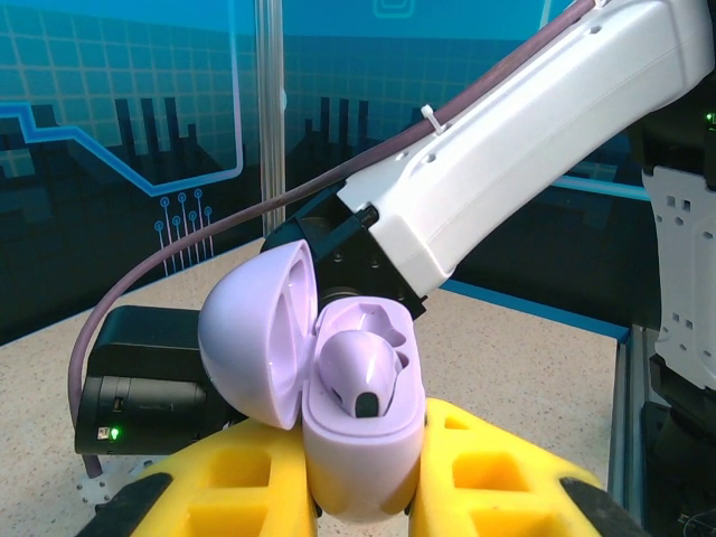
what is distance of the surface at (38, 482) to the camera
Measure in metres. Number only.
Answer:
0.388
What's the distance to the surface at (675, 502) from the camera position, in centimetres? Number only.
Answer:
38.6
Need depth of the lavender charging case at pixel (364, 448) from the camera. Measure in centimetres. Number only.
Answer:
6.1
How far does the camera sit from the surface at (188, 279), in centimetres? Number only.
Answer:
76.9
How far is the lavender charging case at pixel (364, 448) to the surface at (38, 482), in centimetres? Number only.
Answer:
46.7
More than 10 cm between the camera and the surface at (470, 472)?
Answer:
nope
